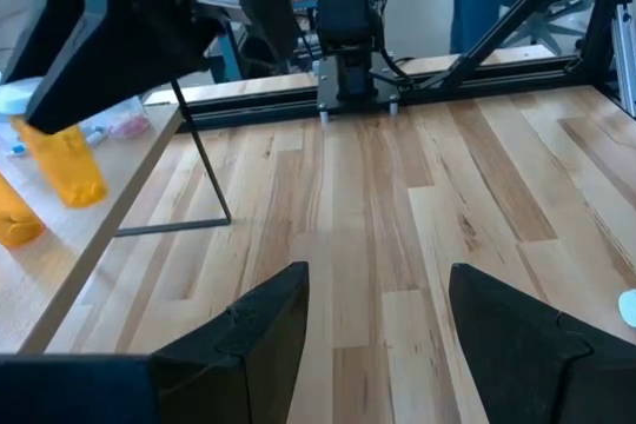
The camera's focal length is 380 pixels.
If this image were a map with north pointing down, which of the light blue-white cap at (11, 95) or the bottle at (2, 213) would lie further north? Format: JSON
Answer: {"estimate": "the bottle"}
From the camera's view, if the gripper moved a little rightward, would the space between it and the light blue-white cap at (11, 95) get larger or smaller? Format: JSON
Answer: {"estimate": "larger"}
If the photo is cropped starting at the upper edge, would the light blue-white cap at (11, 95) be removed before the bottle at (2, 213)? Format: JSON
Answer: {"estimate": "yes"}
